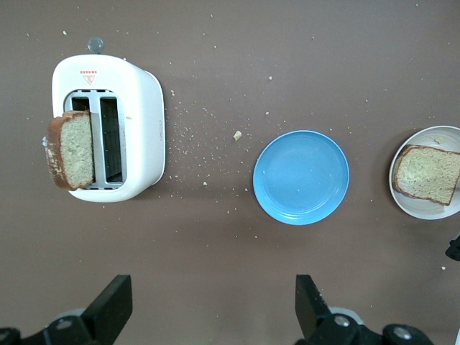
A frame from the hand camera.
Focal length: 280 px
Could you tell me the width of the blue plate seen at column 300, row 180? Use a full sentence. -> The real width of the blue plate seen at column 300, row 180 is roughly 0.198 meters.
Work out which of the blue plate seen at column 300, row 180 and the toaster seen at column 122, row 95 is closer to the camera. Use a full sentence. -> Looking at the blue plate seen at column 300, row 180 and the toaster seen at column 122, row 95, what sits nearer the lens is the toaster.
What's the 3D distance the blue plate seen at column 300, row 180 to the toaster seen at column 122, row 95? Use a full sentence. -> The direct distance between the blue plate seen at column 300, row 180 and the toaster seen at column 122, row 95 works out to 0.379 meters.
